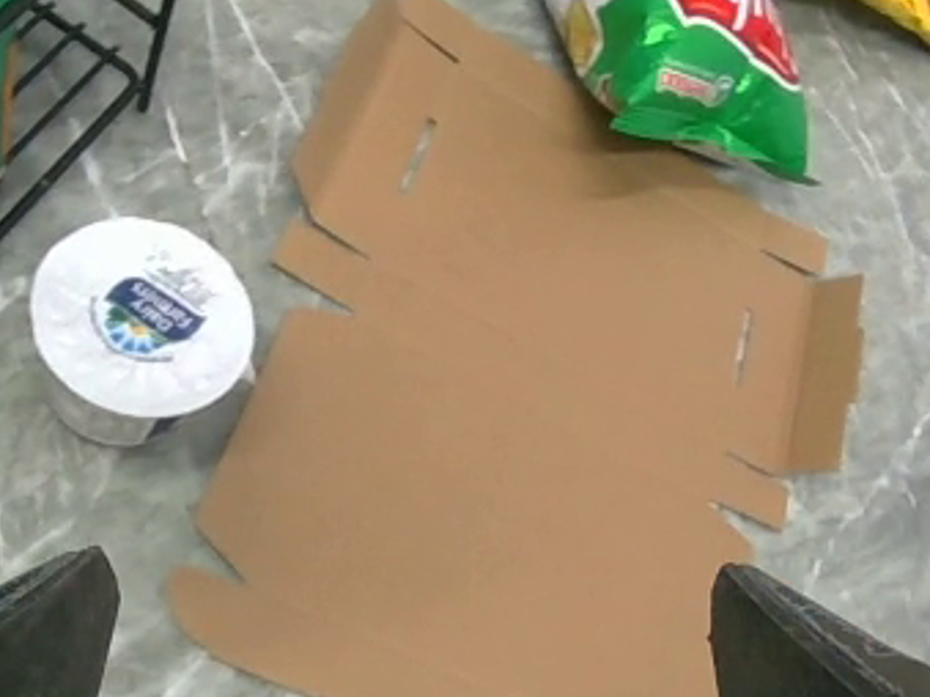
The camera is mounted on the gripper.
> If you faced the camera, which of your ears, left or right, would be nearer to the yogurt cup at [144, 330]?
Right
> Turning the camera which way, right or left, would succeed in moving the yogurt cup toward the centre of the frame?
Left
